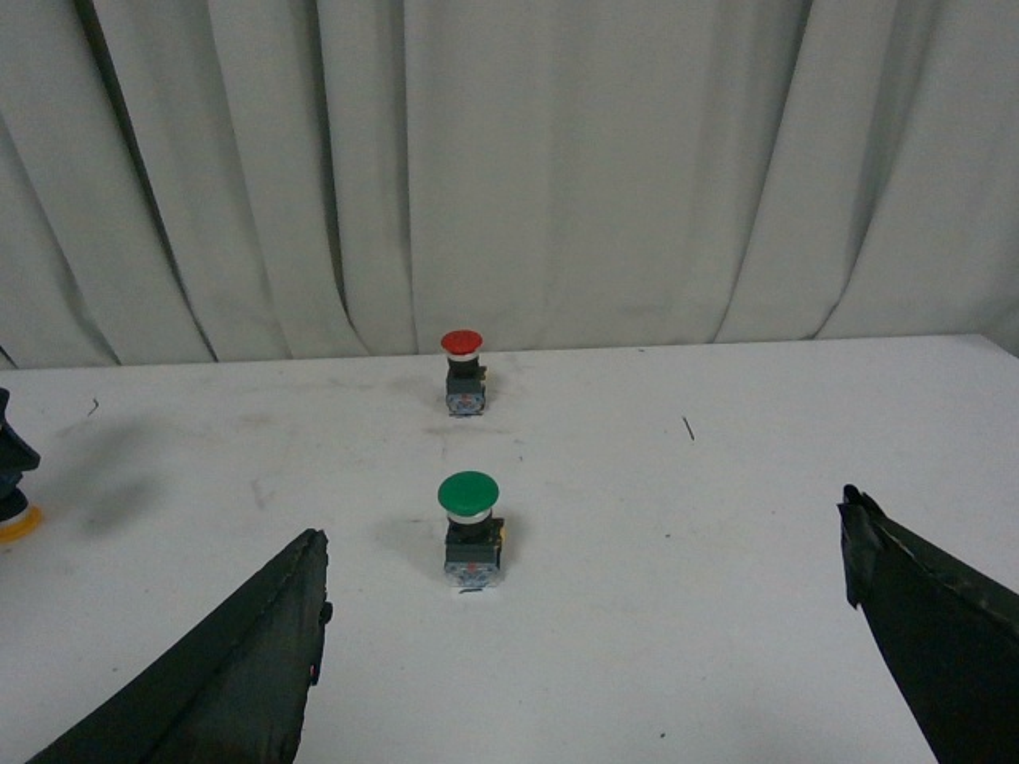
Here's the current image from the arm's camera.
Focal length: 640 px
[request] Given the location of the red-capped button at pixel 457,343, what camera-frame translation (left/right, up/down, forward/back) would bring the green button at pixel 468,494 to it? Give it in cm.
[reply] Left 2.2 cm, then up 10.7 cm, then forward 18.6 cm.
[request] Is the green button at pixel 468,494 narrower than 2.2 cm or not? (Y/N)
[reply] N.
